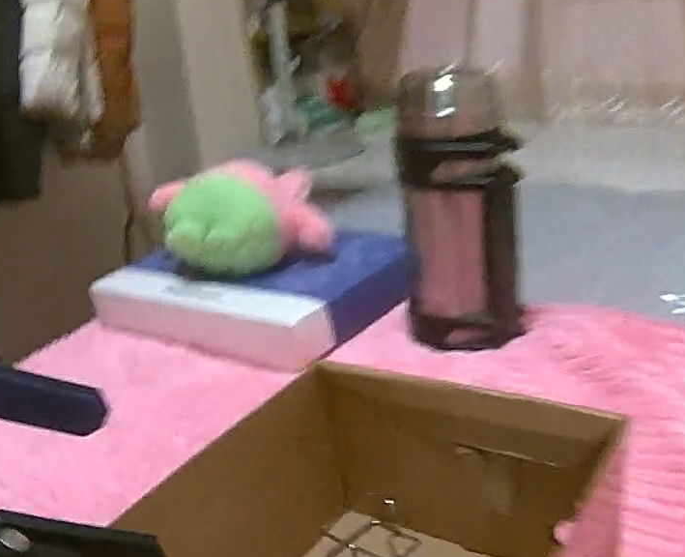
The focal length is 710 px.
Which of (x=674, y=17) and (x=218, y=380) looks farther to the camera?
(x=674, y=17)

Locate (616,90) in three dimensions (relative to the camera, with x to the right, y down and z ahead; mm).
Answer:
(768, -568, 1944)

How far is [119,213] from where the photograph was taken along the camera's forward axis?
185.3cm

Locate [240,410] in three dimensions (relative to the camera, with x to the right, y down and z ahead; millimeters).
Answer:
(-98, 123, 679)

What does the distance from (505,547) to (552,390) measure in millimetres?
218

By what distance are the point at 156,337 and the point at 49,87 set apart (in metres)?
0.567

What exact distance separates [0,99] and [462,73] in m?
0.820

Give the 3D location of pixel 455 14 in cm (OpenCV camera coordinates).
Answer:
(33.6, -84.4, 216.6)

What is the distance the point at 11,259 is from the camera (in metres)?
1.629

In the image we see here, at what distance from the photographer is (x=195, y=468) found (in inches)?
15.46

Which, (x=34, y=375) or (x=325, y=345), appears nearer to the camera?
(x=34, y=375)

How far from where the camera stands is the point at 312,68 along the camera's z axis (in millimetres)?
2280

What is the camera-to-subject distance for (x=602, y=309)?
0.770 meters

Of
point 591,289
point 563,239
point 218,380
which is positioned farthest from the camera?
point 563,239

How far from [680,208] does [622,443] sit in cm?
83.8

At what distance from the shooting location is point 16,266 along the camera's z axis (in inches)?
64.74

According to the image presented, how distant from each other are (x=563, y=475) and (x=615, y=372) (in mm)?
246

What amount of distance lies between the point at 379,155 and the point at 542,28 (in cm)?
69.9

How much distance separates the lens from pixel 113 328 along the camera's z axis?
91.2 centimetres

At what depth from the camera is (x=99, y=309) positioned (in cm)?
92.0

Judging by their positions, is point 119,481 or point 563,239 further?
point 563,239

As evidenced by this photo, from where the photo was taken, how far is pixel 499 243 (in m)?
0.713

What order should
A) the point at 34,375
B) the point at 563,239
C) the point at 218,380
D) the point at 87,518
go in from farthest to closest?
the point at 563,239 → the point at 218,380 → the point at 87,518 → the point at 34,375
